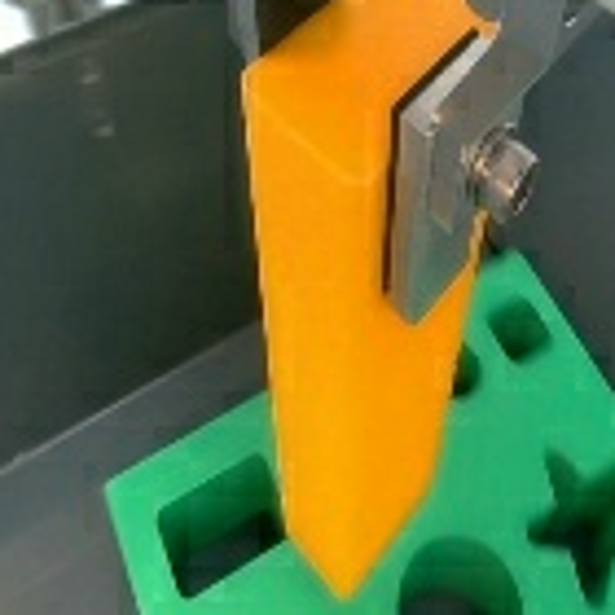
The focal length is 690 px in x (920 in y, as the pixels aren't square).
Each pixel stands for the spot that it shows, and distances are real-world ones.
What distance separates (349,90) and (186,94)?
0.731ft

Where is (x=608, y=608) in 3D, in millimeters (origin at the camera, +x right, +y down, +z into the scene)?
(126, 95, 279)

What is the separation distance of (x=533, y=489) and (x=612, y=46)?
0.196 metres

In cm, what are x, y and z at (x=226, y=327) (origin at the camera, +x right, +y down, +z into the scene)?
(-4.7, 0.9, 39.7)

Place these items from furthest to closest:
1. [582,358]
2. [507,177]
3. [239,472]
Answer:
[582,358] → [239,472] → [507,177]

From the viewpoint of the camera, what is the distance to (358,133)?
121 millimetres

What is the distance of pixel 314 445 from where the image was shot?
17.9cm

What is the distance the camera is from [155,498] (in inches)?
11.86

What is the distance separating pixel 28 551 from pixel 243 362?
13.4cm

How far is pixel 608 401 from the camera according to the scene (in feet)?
1.062

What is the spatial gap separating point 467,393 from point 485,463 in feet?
0.141

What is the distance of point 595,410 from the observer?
322mm

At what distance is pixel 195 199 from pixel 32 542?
0.154m

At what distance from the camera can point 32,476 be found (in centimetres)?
35.8

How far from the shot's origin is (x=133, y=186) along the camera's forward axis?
33.9 centimetres

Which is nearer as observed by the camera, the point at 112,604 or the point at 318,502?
the point at 318,502

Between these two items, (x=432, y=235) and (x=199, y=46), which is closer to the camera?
(x=432, y=235)

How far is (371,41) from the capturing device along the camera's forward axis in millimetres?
131

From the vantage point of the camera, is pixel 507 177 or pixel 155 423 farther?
pixel 155 423

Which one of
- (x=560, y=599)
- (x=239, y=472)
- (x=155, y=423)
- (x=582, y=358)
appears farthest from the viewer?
(x=155, y=423)

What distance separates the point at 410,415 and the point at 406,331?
3.0 cm

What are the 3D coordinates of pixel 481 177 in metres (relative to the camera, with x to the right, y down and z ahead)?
(0.031, -0.017, 0.123)

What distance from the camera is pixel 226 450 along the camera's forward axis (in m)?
0.312
